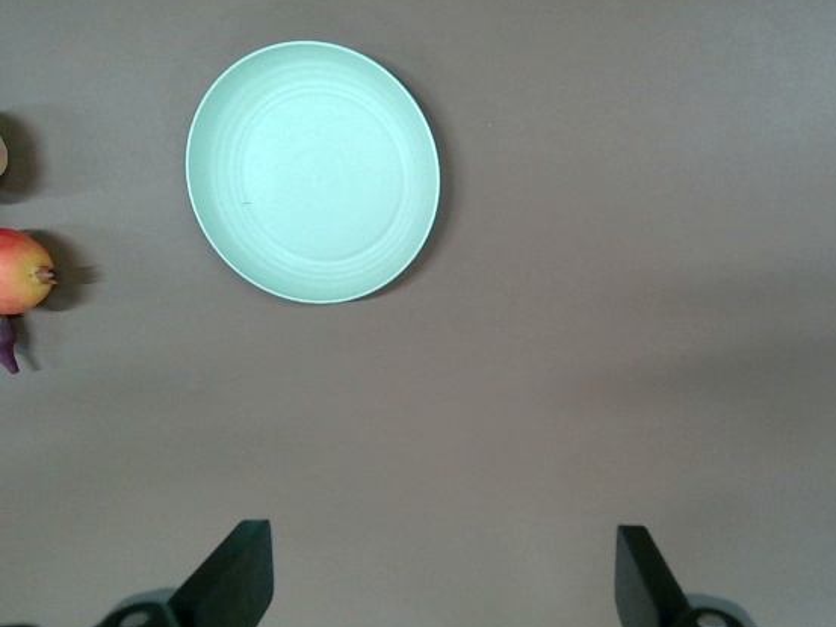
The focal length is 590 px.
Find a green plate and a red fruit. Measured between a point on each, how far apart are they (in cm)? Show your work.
Green plate: at (313, 171), depth ≈ 53.4 cm
Red fruit: at (23, 271), depth ≈ 51.2 cm
Gap across the image ≈ 26.8 cm
Depth gap = 53.4 - 51.2 = 2.2 cm
Distance = √(gap across the image² + depth gap²) = √(26.8² + 2.2²) = 26.9 cm
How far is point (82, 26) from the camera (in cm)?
51.3
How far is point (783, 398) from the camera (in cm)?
58.2
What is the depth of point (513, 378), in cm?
58.2
